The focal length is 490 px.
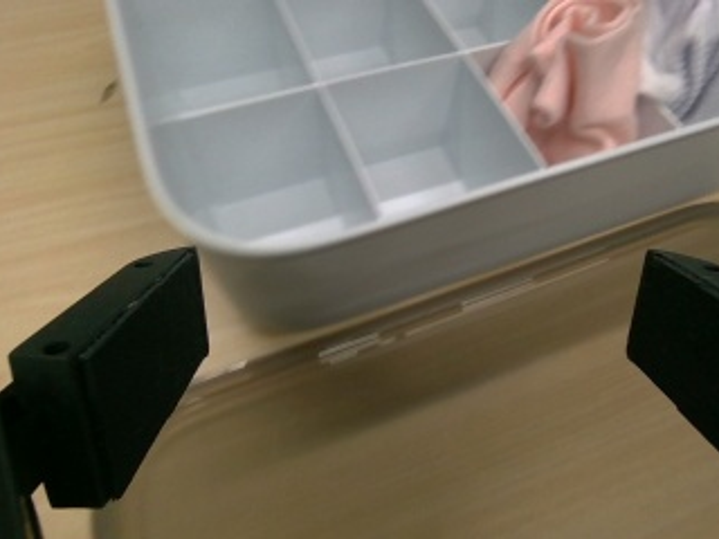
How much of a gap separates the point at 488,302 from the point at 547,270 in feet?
0.105

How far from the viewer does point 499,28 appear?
0.878ft

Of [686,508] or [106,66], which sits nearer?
[686,508]

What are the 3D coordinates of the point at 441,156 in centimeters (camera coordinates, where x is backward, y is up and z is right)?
(-23.9, 5.6, 4.1)

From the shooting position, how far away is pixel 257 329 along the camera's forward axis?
7.80 inches

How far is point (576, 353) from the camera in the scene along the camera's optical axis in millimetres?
194

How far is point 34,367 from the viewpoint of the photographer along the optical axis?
6.4cm

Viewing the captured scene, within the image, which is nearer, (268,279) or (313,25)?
(268,279)

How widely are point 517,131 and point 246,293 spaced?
0.115 m

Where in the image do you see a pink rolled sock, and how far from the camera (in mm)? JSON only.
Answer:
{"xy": [571, 72], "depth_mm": 179}

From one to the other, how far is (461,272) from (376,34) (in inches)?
6.05

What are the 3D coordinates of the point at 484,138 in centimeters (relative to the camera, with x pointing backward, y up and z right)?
(-20.2, 5.5, 5.3)

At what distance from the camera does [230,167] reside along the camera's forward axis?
204mm

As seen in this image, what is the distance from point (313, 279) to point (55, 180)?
15.9 centimetres

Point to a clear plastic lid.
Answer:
(583, 371)

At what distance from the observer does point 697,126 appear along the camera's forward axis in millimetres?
151

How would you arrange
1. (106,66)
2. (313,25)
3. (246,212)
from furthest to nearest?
(106,66) → (313,25) → (246,212)

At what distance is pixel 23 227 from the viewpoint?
22.2 cm

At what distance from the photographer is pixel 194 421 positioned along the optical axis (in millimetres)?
180
